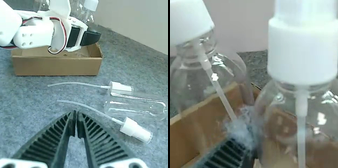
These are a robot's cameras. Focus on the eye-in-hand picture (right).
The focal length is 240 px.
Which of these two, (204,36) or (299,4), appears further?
(204,36)

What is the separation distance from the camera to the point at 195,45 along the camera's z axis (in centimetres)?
10.7

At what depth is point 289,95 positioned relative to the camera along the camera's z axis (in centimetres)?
9.2

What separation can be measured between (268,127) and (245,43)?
0.211 m

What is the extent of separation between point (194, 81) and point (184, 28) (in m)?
0.026

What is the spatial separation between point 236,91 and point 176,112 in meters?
0.132

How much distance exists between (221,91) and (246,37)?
184 mm

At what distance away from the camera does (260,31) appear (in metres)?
0.288

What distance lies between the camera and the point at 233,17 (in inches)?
11.09

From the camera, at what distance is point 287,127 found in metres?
0.096

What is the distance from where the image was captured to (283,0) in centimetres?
8.1

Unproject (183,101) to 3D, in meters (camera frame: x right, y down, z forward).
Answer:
(-0.034, 0.009, 0.123)

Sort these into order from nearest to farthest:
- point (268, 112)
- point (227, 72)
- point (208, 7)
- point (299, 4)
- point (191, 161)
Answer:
point (299, 4) < point (268, 112) < point (227, 72) < point (191, 161) < point (208, 7)

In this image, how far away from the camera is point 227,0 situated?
27.0 centimetres

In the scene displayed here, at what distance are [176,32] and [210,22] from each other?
1.5cm

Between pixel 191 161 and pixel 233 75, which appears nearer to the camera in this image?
pixel 233 75

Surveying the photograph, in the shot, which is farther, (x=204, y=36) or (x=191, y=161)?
(x=191, y=161)

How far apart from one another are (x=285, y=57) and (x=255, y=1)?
0.198 m

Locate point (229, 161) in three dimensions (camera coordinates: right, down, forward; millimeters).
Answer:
(-10, 31, 100)

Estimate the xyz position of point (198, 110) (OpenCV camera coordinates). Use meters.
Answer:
(-0.028, 0.014, 0.125)

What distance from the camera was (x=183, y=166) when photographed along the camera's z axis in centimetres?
18.5

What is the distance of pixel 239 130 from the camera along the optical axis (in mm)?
110

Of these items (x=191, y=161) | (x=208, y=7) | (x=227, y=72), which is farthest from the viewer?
(x=208, y=7)
